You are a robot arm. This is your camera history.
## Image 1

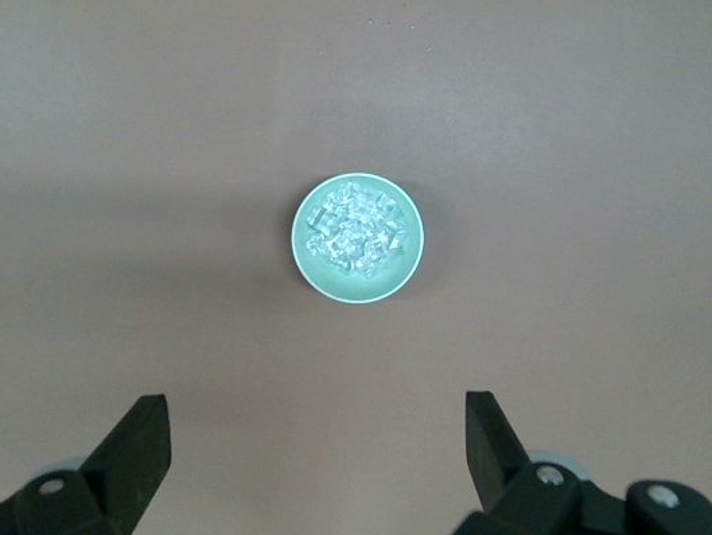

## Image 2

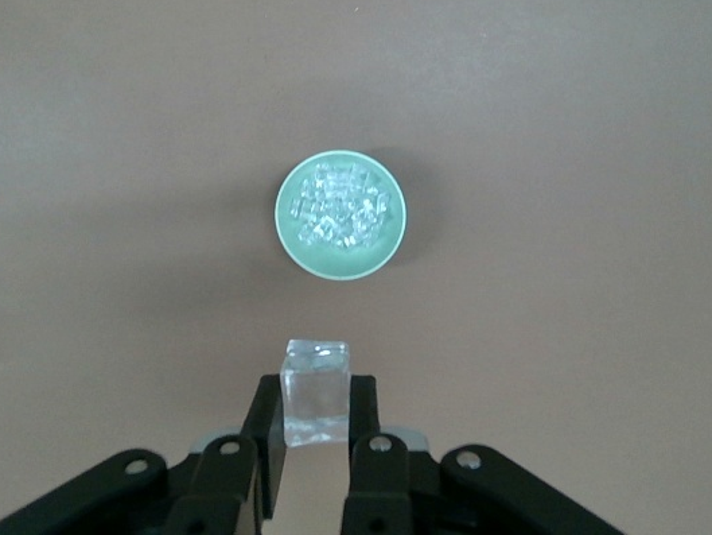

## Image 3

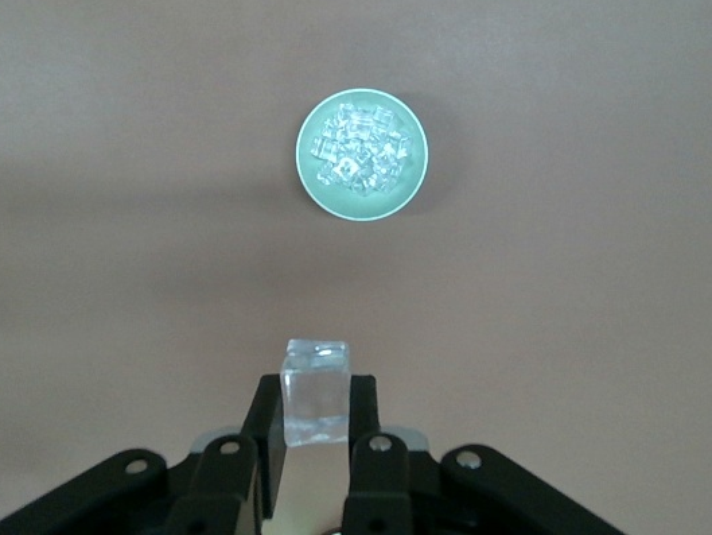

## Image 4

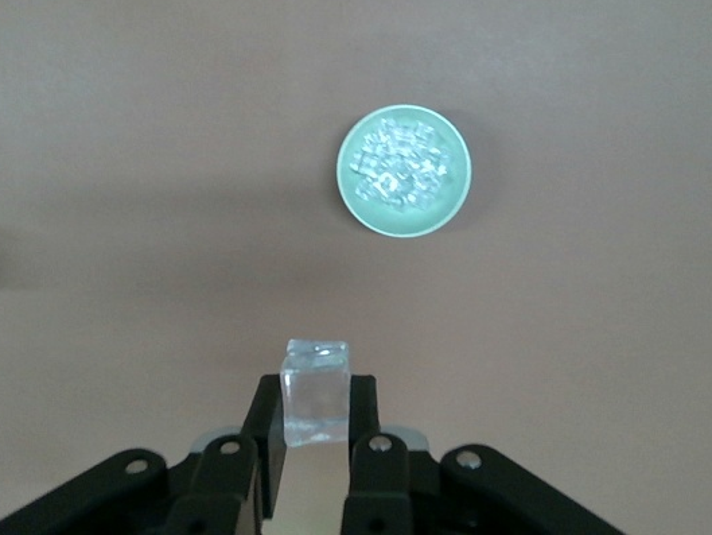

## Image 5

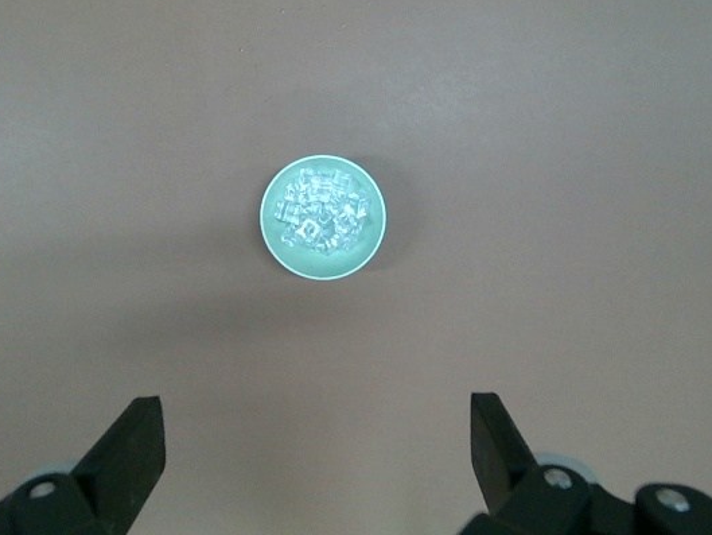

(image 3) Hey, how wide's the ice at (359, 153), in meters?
0.099
